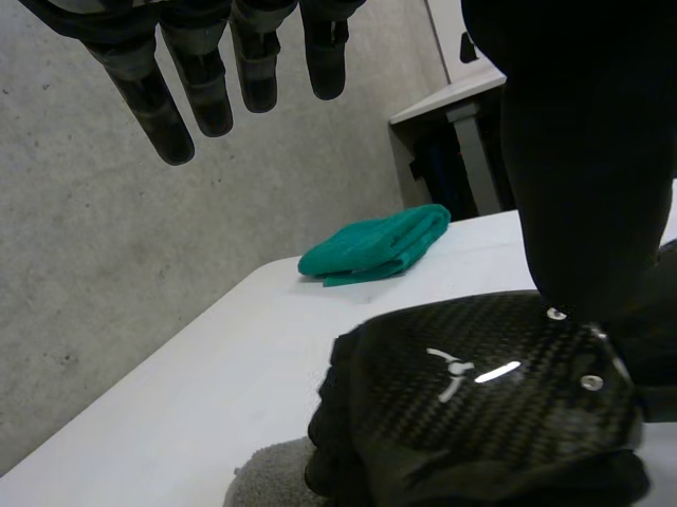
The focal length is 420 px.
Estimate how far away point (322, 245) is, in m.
0.71
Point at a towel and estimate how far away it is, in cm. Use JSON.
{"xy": [370, 250], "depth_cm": 58.1}
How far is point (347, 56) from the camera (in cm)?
147.7
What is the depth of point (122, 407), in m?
0.56
